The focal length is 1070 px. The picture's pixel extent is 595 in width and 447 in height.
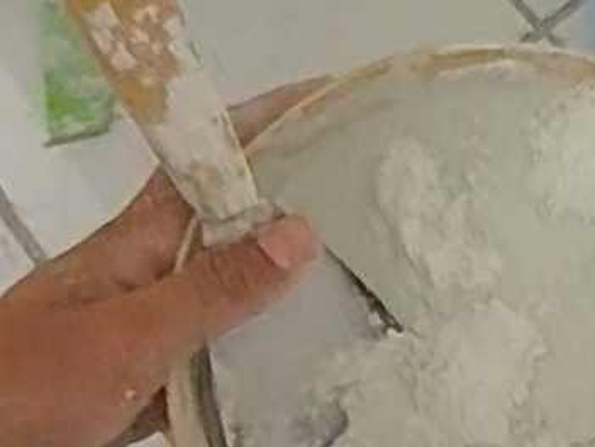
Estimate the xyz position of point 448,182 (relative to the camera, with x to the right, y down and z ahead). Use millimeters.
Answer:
(51, -14, 355)

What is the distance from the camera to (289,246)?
0.306m

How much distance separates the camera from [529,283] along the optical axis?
13.66 inches

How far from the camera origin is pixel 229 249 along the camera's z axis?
0.307 m

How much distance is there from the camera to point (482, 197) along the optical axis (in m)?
0.354

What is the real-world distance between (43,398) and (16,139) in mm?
374

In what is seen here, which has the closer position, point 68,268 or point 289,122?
point 68,268

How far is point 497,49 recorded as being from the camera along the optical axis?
0.345 m

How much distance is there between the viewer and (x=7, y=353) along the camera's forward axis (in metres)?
0.286

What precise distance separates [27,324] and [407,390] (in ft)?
0.395

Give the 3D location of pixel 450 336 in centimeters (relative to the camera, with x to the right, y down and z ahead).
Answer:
(4.9, 3.6, 34.4)

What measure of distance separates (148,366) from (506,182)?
0.138 m

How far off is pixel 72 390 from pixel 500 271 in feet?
0.468

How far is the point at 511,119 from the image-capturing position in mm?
358

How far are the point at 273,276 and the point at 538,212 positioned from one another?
0.103 meters

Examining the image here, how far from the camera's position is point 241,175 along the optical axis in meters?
0.302

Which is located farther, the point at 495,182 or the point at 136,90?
the point at 495,182

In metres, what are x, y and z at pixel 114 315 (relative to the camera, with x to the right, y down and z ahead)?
(-0.048, 0.024, 0.291)

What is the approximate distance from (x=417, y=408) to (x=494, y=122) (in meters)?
0.099

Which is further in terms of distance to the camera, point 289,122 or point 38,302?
point 289,122

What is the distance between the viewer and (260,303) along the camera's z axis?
0.983ft
